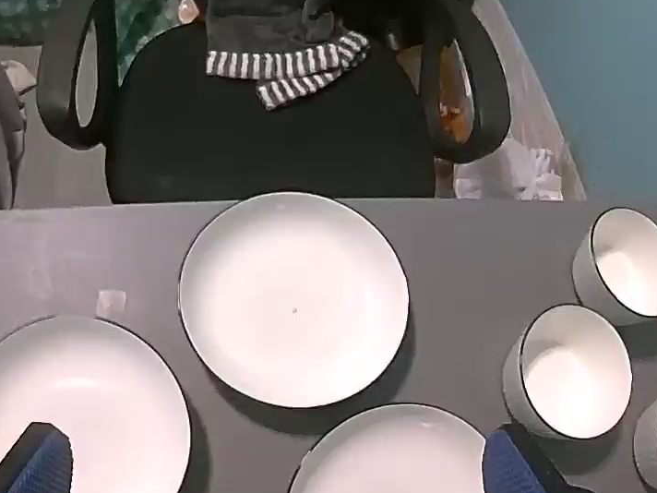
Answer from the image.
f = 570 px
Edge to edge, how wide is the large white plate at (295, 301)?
about 16.4 cm

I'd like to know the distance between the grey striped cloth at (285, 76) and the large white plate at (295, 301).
about 47.3 cm

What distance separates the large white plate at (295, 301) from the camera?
about 42.3 cm

